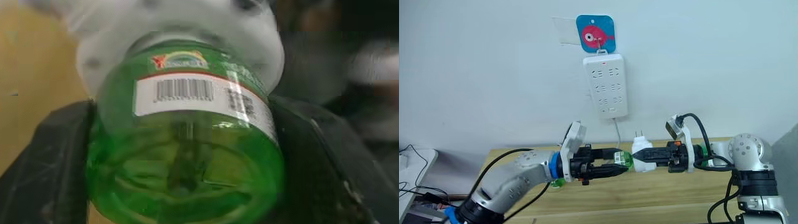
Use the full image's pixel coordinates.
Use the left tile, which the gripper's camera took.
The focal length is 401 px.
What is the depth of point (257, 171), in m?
0.08
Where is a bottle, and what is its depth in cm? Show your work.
Pixel: (182, 152)
Endpoints: (89, 139), (276, 139)
Span in the image = 276 − 89 = 187 px
Actual span ≈ 3.9 cm
Distance = focal length × actual span / span in the image = 401 × 3.9 / 187 = 8.4 cm
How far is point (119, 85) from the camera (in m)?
0.09
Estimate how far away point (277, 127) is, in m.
0.09
